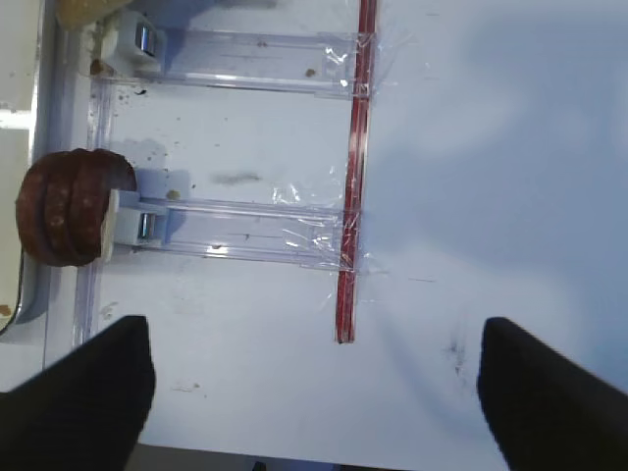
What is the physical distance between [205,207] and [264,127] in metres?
0.064

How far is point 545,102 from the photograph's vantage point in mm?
296

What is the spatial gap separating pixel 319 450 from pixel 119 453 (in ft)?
0.739

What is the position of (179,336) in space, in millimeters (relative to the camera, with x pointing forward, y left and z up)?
(308, 88, -74)

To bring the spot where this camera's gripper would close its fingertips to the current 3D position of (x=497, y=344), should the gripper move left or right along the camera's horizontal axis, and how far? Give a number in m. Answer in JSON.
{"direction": "right", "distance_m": 0.041}

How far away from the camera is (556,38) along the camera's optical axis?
0.295m

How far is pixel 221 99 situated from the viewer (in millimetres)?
307

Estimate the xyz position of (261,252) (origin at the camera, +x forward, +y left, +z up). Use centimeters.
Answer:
(30.5, 3.5, -2.0)

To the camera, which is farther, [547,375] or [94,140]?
[94,140]

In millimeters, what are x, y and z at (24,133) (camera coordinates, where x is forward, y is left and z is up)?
(311, 188, 56)

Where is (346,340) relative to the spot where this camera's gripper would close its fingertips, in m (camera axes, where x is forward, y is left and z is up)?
(0.183, -0.019, -0.042)

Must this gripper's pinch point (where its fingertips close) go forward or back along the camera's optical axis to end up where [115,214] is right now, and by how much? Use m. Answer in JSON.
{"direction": "forward", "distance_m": 0.136}

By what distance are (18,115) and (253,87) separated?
153mm

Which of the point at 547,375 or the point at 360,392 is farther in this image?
the point at 360,392

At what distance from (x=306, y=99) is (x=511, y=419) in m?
0.239

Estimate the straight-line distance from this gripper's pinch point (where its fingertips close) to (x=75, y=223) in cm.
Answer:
18.7

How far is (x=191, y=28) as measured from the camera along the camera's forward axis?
307 mm

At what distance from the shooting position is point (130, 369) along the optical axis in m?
0.106

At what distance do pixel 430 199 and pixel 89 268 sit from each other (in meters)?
0.222

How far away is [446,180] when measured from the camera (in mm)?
299

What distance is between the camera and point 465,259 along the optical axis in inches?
11.74

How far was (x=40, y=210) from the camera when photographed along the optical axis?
250mm

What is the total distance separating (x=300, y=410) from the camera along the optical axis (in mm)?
303

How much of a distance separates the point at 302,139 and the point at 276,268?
3.29 inches

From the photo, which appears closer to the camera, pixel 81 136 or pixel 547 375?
pixel 547 375
